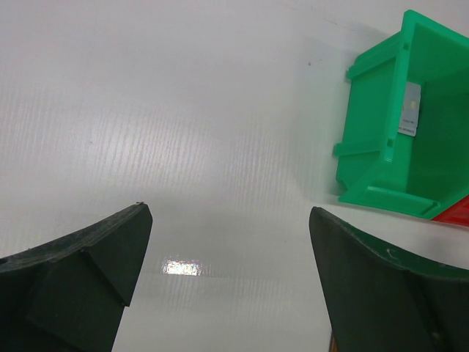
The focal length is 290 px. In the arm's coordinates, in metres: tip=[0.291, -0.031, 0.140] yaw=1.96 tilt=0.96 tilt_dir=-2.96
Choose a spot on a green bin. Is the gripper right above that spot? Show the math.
Green bin: at (426, 160)
Going straight down, the gripper lands at: (194, 200)
Error right in the picture ≈ 0.255 m
Error up in the picture ≈ 0.046 m
Picture right, in the arm's axes = (cos(yaw), sin(yaw)) = (cos(1.96), sin(1.96)) = (-0.379, 0.925)
Picture up, in the arm's axes = (-sin(yaw), cos(yaw)) = (-0.925, -0.379)
Move = error right · picture right + error up · picture up = 0.255 · (-0.379, 0.925) + 0.046 · (-0.925, -0.379) = (-0.139, 0.218) m
Target = tip + move = (0.291, -0.031) + (-0.139, 0.218) = (0.152, 0.187) m
Distance to move = √((-0.139)² + 0.218²) = 0.259 m
Lined up (within 0.02 m)? 0.259 ≥ 0.02, so no
